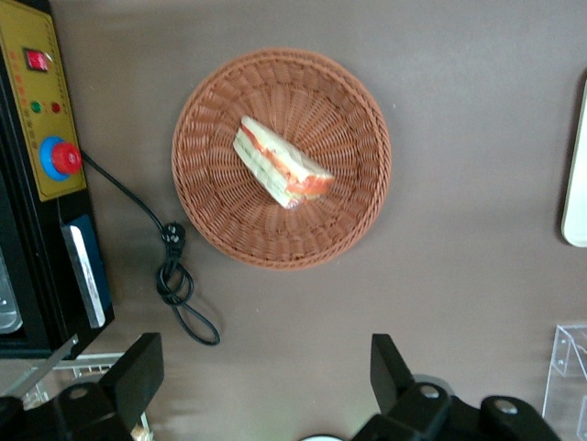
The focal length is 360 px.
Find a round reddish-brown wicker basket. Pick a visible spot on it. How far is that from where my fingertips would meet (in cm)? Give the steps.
Where the fingertips would meet: at (269, 339), depth ≈ 16.3 cm
Round reddish-brown wicker basket: at (206, 221), depth ≈ 51.1 cm
Forward = object depth − fingertip depth = 51.1 − 16.3 = 34.8 cm
Right of the fingertips ≈ -11.6 cm
Down from the fingertips ≈ -5.7 cm
Distance = √(forward² + right² + down²) = √(34.8² + (-11.6)² + (-5.7)²) = 37.1 cm
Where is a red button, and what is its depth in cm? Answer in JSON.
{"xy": [55, 156], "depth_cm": 45.5}
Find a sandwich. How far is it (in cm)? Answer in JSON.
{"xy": [280, 165], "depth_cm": 42.0}
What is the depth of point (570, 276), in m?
0.559
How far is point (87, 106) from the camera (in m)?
0.517
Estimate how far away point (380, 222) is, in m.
0.547
